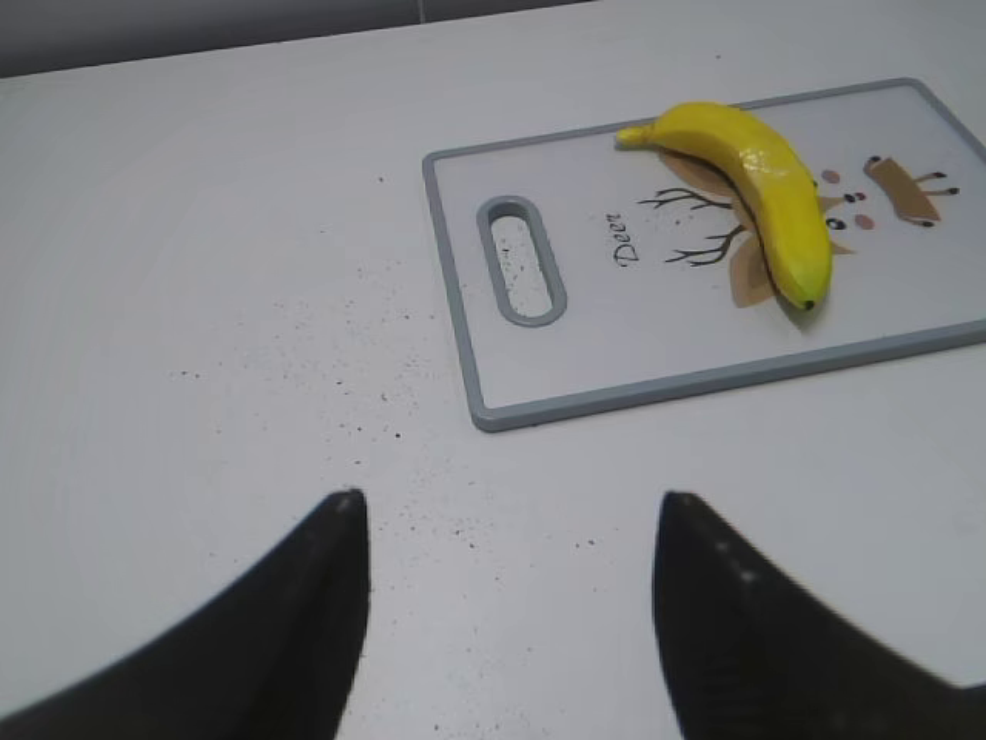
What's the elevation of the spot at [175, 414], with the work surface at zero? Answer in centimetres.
Its height is 0.0 cm.
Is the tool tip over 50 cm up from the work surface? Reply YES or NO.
NO
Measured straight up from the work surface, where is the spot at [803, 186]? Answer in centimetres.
Its height is 3.8 cm.
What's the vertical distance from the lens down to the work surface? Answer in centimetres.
It's 32.9 cm up.
